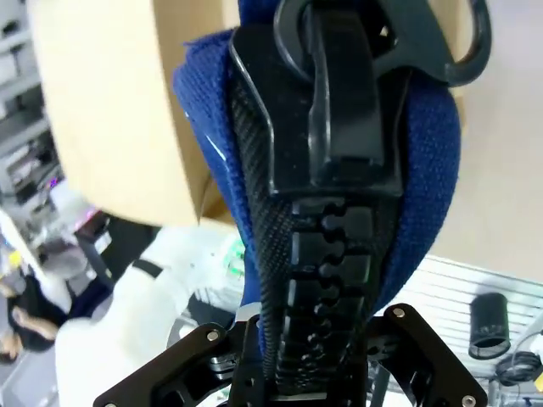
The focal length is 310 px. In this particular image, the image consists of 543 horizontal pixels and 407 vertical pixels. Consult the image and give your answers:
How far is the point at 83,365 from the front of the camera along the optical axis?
0.337m

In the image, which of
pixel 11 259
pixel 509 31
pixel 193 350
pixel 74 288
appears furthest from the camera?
pixel 74 288

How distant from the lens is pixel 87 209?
2.087m

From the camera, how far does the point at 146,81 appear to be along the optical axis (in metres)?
0.199

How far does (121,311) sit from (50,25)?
0.377 m

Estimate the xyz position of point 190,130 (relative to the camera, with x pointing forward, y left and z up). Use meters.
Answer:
(0.223, 0.061, 0.060)

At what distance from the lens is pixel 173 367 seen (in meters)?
0.085

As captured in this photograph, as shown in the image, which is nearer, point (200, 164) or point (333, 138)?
point (333, 138)

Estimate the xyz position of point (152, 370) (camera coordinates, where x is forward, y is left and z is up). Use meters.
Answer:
(0.082, 0.037, -0.050)

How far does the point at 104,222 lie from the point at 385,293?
2.167 m

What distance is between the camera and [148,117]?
21.8cm

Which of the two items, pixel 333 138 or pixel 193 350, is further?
pixel 193 350

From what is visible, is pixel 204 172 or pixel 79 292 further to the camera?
pixel 79 292

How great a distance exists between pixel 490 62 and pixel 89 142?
360 millimetres

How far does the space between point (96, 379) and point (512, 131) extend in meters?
0.532

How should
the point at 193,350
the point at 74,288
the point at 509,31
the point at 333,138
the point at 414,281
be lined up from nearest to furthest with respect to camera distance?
1. the point at 333,138
2. the point at 193,350
3. the point at 509,31
4. the point at 414,281
5. the point at 74,288

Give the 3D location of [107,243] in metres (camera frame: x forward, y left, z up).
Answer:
(1.837, 1.085, -0.225)

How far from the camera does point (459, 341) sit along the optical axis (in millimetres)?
544

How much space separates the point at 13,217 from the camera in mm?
1525

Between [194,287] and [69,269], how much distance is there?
2.297 meters

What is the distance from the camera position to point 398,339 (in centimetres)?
9.8

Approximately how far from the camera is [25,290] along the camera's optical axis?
1.871m

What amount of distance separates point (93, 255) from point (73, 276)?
677 millimetres
